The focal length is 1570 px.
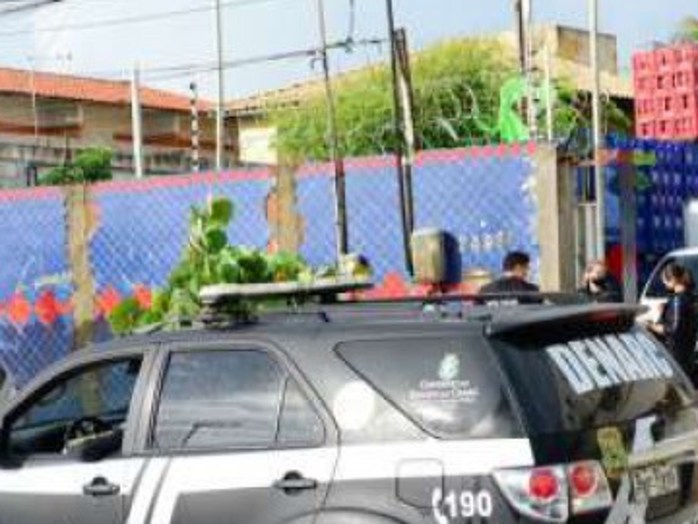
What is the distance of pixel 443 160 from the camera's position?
16.4 metres

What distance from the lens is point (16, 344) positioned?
19.5 m

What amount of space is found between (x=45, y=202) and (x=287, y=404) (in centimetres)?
1344

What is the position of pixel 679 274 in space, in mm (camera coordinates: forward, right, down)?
(13351, 2825, 107)

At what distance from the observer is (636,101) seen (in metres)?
24.2

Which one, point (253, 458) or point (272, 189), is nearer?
point (253, 458)

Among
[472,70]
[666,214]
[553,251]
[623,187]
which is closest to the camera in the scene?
[623,187]

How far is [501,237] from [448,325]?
10258 millimetres

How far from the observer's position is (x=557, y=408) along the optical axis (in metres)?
5.80

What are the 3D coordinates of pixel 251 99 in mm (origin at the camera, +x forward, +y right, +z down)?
(53784, -3333, -5505)

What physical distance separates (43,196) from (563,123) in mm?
15977

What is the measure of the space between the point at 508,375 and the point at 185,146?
48248 mm

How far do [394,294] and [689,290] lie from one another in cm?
385

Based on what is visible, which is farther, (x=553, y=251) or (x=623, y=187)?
(x=553, y=251)

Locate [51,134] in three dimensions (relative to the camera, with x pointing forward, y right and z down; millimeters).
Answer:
(51722, -9741, -4145)

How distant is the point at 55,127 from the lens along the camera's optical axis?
51670 millimetres

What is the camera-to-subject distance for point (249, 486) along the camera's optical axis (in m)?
6.22

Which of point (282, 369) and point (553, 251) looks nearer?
point (282, 369)

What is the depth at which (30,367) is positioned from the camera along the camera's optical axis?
63.4ft

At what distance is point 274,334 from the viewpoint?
6.47 meters

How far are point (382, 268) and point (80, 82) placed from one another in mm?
37703

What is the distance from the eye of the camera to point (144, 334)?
6946 millimetres

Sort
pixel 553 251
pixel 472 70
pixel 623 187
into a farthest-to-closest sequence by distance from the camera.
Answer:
pixel 472 70
pixel 553 251
pixel 623 187
